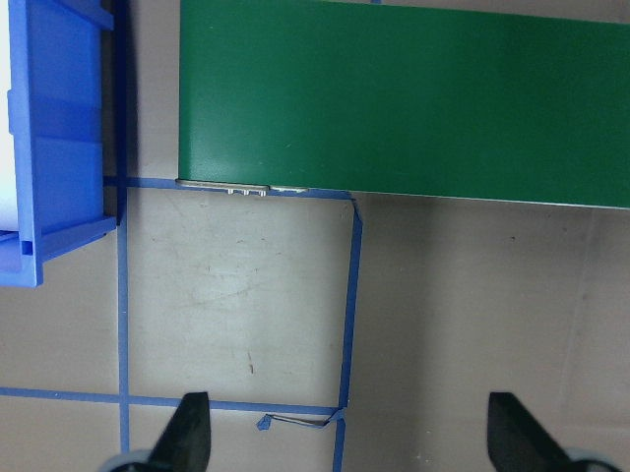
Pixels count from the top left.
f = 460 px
- Find: distance between gripper tips and the blue bin @ (x=55, y=33). I need it in millimetres.
- Estimated at 360 mm.
